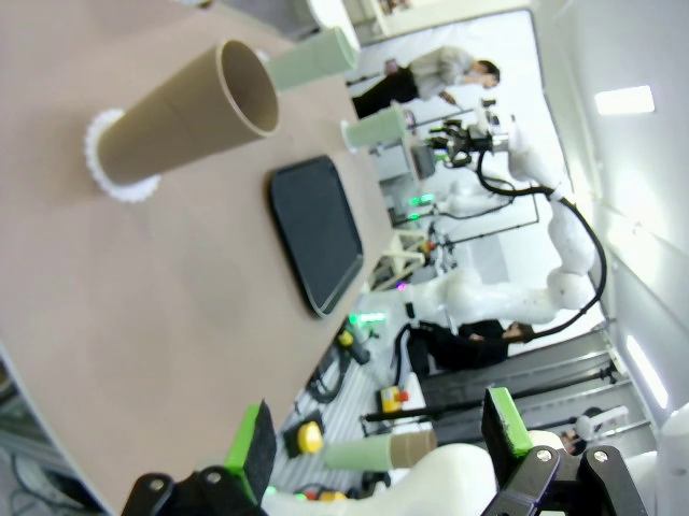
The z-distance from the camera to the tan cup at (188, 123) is 26 centimetres.
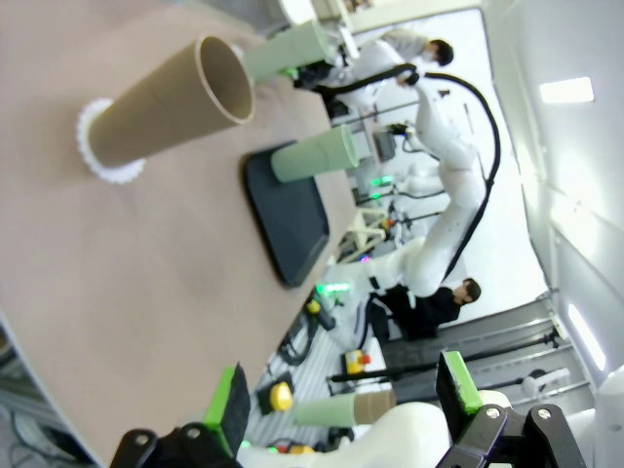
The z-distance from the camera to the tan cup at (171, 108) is 26 centimetres.
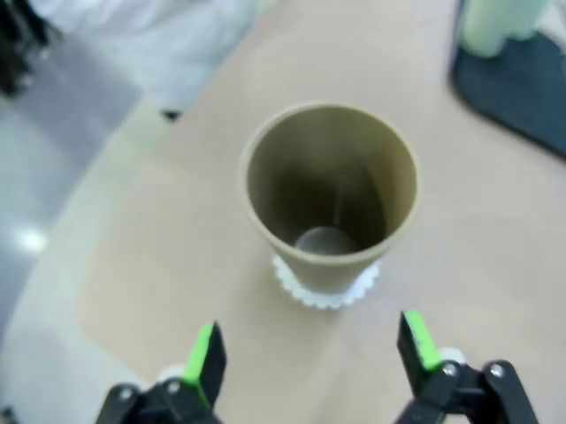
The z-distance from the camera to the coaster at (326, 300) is 28 centimetres.
